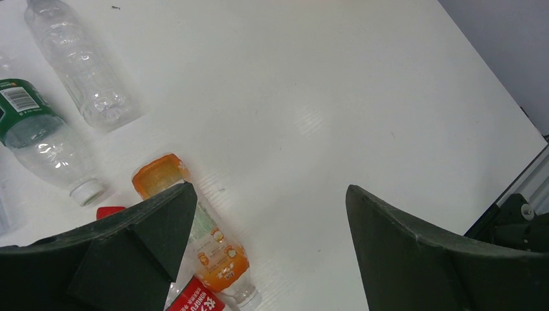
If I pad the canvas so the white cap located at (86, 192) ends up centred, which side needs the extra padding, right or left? Left.
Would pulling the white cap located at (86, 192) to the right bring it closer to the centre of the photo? Yes.
